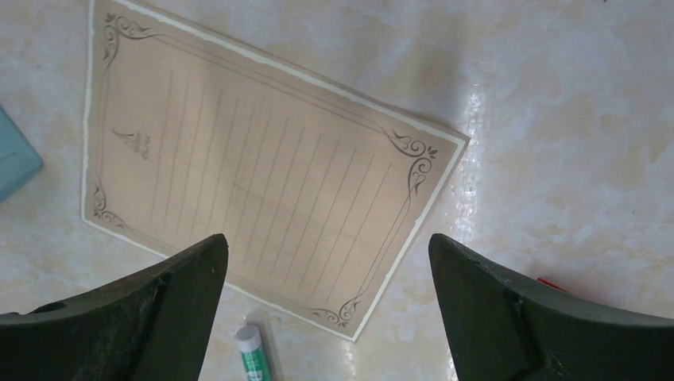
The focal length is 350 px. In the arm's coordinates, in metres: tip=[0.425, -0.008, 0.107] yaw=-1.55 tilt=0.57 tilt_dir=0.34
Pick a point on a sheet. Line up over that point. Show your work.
Sheet: at (239, 150)
Where the gripper would land: (356, 182)
Gap right in the image ≈ -0.083 m
Gap up in the image ≈ 0.018 m
Image right, in the arm's axes = (cos(yaw), sin(yaw)) = (cos(-1.55), sin(-1.55)) = (0.021, -1.000)
Image up, in the arm's axes = (-sin(yaw), cos(yaw)) = (1.000, 0.021)
Move = gap right × image right + gap up × image up = -0.083 × (0.021, -1.000) + 0.018 × (1.000, 0.021) = (0.016, 0.083) m
Goal = tip + move = (0.425, -0.008) + (0.016, 0.083) = (0.441, 0.075) m
Length of the move = √(0.016² + 0.083²) = 0.085 m
Already lined up (within 0.02 m)? 0.085 ≥ 0.02, so no
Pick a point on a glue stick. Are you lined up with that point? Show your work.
Glue stick: at (249, 340)
Where the gripper would land: (356, 182)
Gap right in the image ≈ -0.086 m
Gap up in the image ≈ -0.141 m
Image right, in the arm's axes = (cos(yaw), sin(yaw)) = (cos(-1.55), sin(-1.55)) = (0.021, -1.000)
Image up, in the arm's axes = (-sin(yaw), cos(yaw)) = (1.000, 0.021)
Move = gap right × image right + gap up × image up = -0.086 × (0.021, -1.000) + (-0.141) × (1.000, 0.021) = (-0.143, 0.083) m
Goal = tip + move = (0.425, -0.008) + (-0.143, 0.083) = (0.282, 0.075) m
Length of the move = √((-0.143)² + 0.083²) = 0.165 m
Lined up (within 0.02 m)? 0.165 ≥ 0.02, so no
